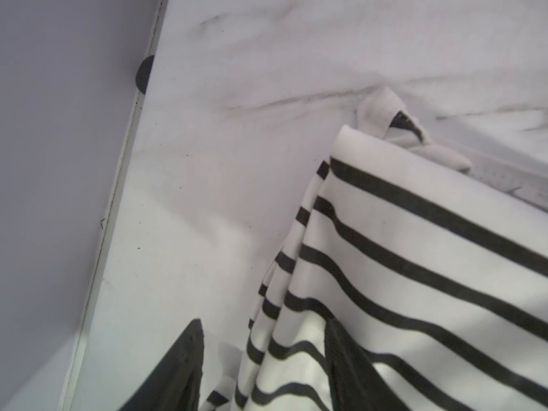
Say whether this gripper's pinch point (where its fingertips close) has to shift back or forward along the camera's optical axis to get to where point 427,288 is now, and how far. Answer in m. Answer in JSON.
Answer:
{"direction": "back", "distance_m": 0.018}

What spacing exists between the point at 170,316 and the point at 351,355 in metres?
0.11

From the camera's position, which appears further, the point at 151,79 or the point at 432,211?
the point at 151,79

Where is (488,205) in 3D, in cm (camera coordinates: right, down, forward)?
(6.3, 0.0, 7.0)

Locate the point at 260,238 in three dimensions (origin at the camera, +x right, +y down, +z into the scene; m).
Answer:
(-0.007, 0.016, 0.119)

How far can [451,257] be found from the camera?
0.242 ft

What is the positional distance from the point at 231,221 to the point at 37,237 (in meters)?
0.11

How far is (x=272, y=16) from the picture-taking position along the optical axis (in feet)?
0.35

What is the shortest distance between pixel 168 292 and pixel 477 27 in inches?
7.29

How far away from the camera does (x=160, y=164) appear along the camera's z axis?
0.13 m

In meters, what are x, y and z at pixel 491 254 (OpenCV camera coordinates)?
(0.065, 0.014, 0.072)

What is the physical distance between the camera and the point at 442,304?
78mm

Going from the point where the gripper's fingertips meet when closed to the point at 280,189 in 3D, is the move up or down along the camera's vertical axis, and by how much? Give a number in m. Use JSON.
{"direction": "up", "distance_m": 0.057}

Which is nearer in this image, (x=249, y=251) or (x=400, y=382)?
(x=400, y=382)

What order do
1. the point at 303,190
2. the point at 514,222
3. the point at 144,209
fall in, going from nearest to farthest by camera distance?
the point at 514,222
the point at 303,190
the point at 144,209

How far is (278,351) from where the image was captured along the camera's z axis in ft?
0.30

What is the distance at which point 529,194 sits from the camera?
9.2 centimetres

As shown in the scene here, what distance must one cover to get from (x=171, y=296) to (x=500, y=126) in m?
0.17

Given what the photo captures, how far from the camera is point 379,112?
0.10 m

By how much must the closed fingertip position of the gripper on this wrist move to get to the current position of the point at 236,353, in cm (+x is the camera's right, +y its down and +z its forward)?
(-1.7, 2.7, 3.3)

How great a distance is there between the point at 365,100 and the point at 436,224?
5.7cm

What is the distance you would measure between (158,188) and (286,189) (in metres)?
0.07

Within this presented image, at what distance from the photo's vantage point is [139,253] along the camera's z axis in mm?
137

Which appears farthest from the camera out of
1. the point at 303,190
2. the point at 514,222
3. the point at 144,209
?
the point at 144,209

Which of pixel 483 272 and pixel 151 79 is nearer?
pixel 483 272

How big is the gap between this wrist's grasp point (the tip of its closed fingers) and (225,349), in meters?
0.05

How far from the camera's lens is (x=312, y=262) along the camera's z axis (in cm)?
8.9
